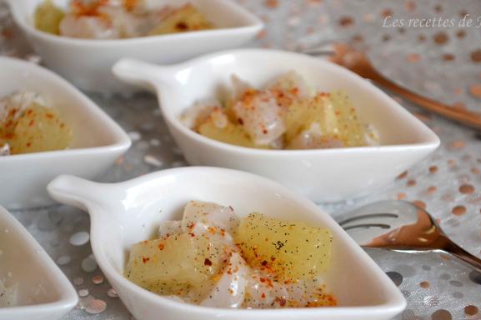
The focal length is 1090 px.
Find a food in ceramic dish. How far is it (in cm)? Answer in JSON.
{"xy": [235, 261], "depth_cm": 32.6}
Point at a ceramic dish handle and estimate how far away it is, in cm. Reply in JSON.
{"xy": [77, 192], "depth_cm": 33.9}
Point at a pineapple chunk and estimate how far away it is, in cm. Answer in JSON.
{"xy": [175, 265], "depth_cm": 32.4}
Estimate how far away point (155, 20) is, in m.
0.462
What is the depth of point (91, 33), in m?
0.436
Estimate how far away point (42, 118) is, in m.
0.381
